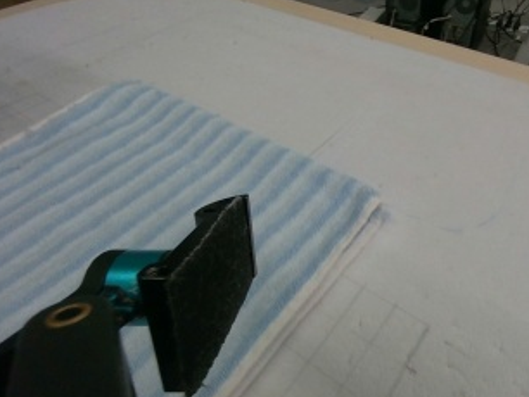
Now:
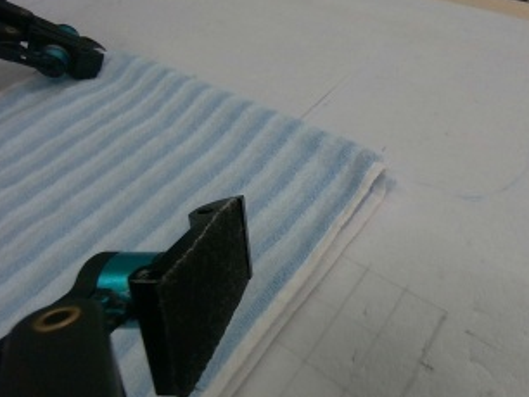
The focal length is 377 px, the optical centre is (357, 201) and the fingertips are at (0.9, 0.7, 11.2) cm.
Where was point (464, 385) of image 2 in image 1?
[441, 386]
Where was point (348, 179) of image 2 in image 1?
[349, 210]
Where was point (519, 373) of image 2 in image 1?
[488, 378]
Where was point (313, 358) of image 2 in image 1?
[315, 359]
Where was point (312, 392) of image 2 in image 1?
[313, 388]
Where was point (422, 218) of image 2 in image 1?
[411, 246]
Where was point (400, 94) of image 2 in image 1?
[396, 138]
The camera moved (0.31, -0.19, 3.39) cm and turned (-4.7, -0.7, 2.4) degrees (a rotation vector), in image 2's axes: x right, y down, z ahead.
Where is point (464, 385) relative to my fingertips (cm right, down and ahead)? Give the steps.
In image 1: (441, 386)
Lens distortion: small
Corrected for the turn = (441, 386) rotated by (4.7, 0.7, -2.4) degrees = (450, 346)
Parallax in y = 346 - 385 = -39 px
Pixels from centre = 346 - 201 = 145 px
Depth = (focal length * move down - pixels from centre * move ahead) / parallax = (377 * (-0.19) - 145 * 3.39) / (-39) = (-71.63 - 491.55) / (-39) = -563.18 / (-39) = 14.4 cm
Right of the camera = (x - centre x) * depth / focal length = (464 - 357) * 14.4 / 377 = 4.1 cm
Down from the camera = (y - centre y) * depth / focal length = (385 - 201) * 14.4 / 377 = 7.0 cm
From the fingertips = (right, down, depth) - fingertips = (4.1, 7.0, 14.4) - (0.9, 0.7, 11.2) = (3.2, 6.3, 3.2) cm
Between the fingers? no
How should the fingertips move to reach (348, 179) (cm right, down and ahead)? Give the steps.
In image 1: (349, 210)
Lens distortion: small
Corrected for the turn = (349, 210) rotated by (4.7, 0.7, -2.4) degrees = (353, 179)
Parallax in x = 353 - 348 = 5 px, too small to triangulate
Estimated depth ~ 20.8 cm
Right of the camera = (x - centre x) * depth / focal length = (348 - 357) * 20.8 / 377 = -0.5 cm
Down from the camera = (y - centre y) * depth / focal length = (179 - 201) * 20.8 / 377 = -1.2 cm
From the fingertips = (right, down, depth) - fingertips = (-0.5, -1.2, 20.8) - (0.9, 0.7, 11.2) = (-1.4, -1.9, 9.6) cm
Between the fingers? no
